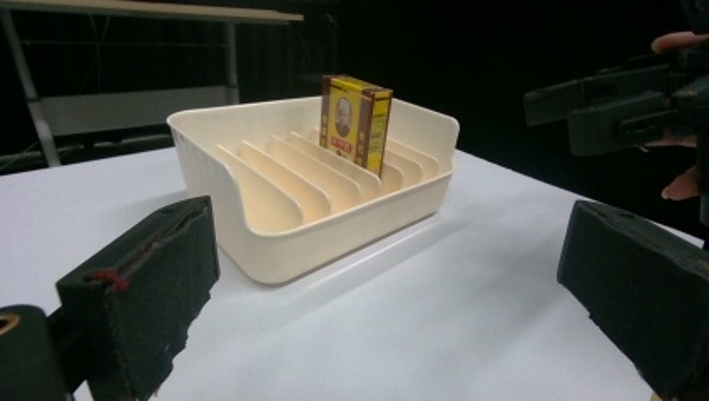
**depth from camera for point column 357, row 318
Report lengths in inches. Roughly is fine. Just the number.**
9

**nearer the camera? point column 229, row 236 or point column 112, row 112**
point column 229, row 236

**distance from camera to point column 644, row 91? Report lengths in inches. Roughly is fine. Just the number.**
9

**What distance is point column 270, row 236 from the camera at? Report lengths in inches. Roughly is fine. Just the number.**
9

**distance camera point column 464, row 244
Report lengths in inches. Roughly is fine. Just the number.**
13

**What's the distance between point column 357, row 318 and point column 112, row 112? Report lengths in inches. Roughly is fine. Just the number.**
68

